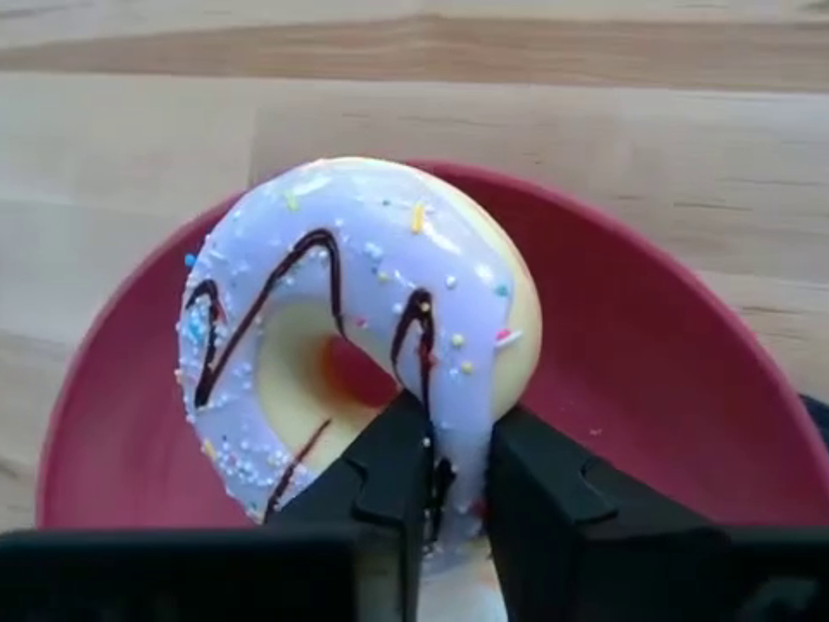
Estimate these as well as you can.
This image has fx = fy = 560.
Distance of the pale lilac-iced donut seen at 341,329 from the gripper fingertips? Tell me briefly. The separation between the fingertips and the pale lilac-iced donut seen at 341,329 measures 28 millimetres.
